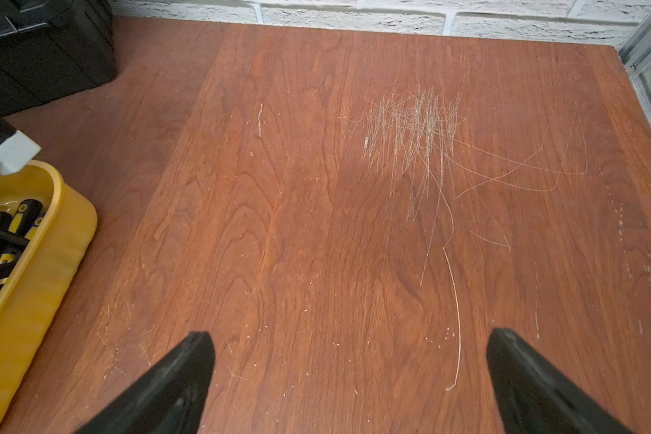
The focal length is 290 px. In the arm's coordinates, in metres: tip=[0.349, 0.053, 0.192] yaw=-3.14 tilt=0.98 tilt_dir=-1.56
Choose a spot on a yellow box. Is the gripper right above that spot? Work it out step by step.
Yellow box: pixel (46, 251)
Where the gripper would land: (356, 356)
Gap right in the picture ≈ -0.266 m
Gap up in the picture ≈ 0.069 m
Picture right, in the arm's axes = (cos(yaw), sin(yaw)) = (cos(-3.14), sin(-3.14)) = (-1.000, -0.002)
Picture up, in the arm's axes = (-sin(yaw), cos(yaw)) = (0.002, -1.000)
Move = gap right * picture right + gap up * picture up = -0.266 * (-1.000, -0.002) + 0.069 * (0.002, -1.000) = (0.266, -0.068) m
Goal = tip + move = (0.349, 0.053) + (0.266, -0.068) = (0.615, -0.015) m
Distance to move = sqrt(0.266^2 + (-0.068)^2) = 0.275 m
Lined up (within 0.02 m)? 0.275 >= 0.02, so no
